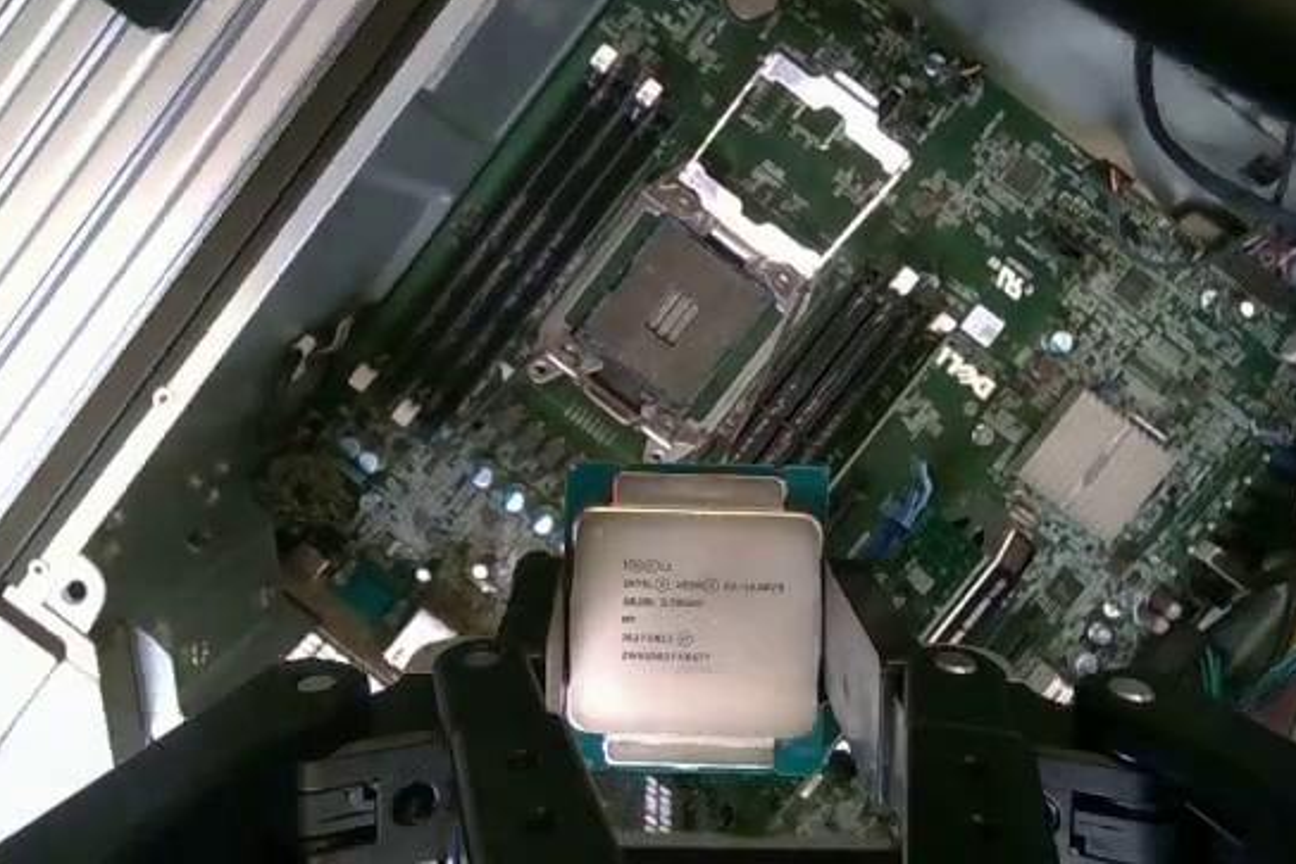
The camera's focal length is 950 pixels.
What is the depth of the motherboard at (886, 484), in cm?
36.3
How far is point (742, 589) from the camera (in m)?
0.157
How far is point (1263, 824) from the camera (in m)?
0.088
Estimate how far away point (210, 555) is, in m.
0.280
